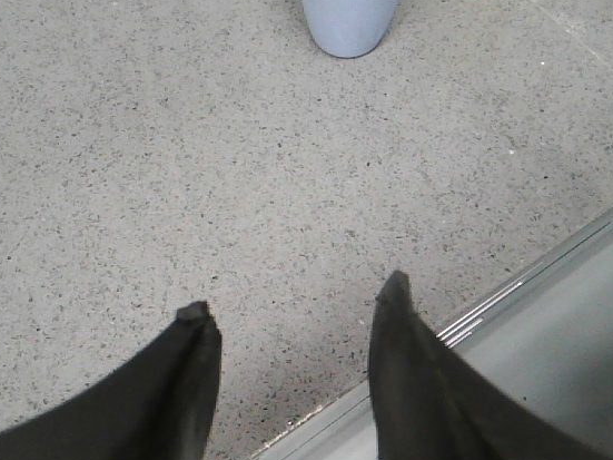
From the look of it, the spot at <559, 248> is 13 inches from the camera.
Relative to the camera, the spot at <480, 136> sits at a depth of 15 inches.
Along the camera's viewing axis, the spot at <6, 211> is 14 inches out.
As the crow flies, the spot at <559, 248> to the spot at <6, 211> is 14 inches.
From where the picture was taken, the spot at <9, 241> is about 14 inches away.
In camera coordinates, the spot at <486, 257> has a depth of 13 inches.
